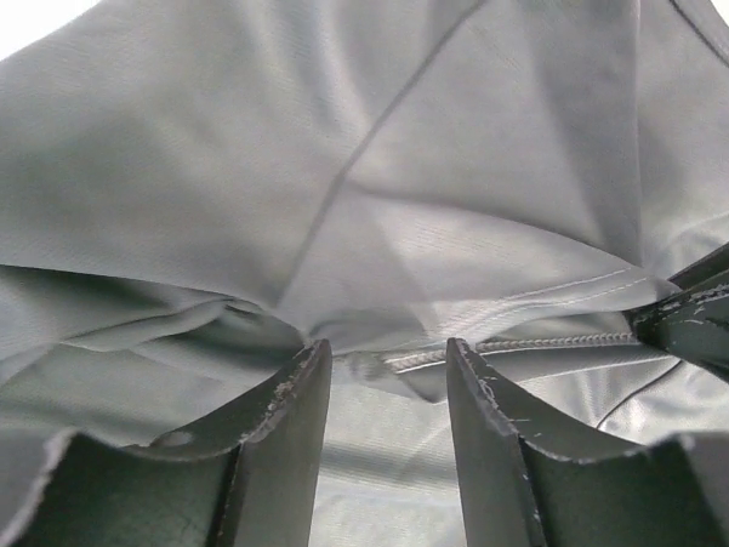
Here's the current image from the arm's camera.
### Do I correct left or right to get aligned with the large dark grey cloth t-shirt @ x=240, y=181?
left

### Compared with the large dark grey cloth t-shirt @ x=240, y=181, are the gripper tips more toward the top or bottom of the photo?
bottom

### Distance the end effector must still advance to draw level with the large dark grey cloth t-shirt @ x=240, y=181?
5.3 cm

